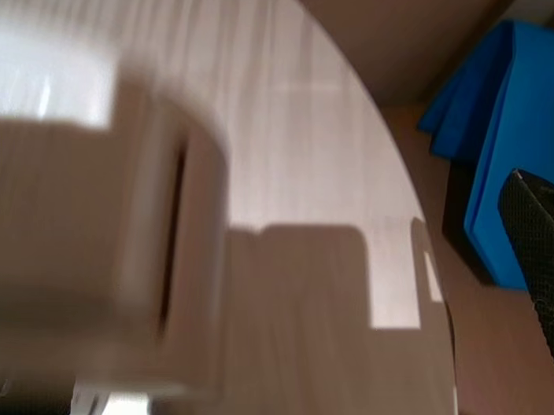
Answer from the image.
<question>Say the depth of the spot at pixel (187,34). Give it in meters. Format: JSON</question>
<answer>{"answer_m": 0.245}</answer>
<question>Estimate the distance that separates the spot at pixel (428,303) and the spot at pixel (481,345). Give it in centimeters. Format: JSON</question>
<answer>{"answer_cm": 34.3}</answer>
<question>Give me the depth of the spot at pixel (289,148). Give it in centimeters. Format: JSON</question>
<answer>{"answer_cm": 23.4}</answer>
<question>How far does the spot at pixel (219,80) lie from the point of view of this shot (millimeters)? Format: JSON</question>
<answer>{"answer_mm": 239}</answer>
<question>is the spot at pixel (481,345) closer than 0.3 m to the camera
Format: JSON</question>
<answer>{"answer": false}</answer>
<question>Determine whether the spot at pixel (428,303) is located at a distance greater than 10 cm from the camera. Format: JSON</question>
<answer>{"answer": true}</answer>
